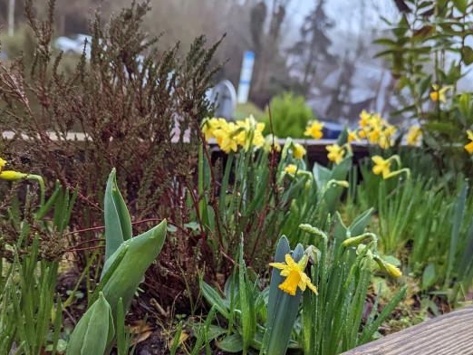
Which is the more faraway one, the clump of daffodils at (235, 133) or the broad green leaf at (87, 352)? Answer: the clump of daffodils
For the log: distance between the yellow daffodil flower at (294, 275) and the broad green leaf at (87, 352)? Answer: roughly 20.2 cm
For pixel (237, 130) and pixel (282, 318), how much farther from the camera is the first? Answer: roughly 26.8 cm
